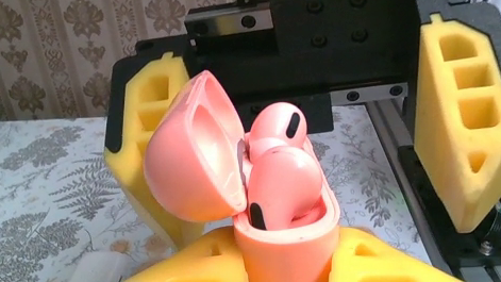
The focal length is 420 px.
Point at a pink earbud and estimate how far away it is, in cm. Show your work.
Position in the image: (284, 183)
Edge pixels: (248, 188), (320, 188)
Apparent span = 320 - 248 = 72 px
Real span ~ 1.4 cm
Depth = focal length * real span / apparent span = 420 * 1.4 / 72 = 8.2 cm
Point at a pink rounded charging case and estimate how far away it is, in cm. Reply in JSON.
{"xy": [197, 165], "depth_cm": 7.0}
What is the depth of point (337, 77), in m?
0.18
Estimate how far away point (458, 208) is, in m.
0.12
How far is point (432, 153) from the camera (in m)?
0.14
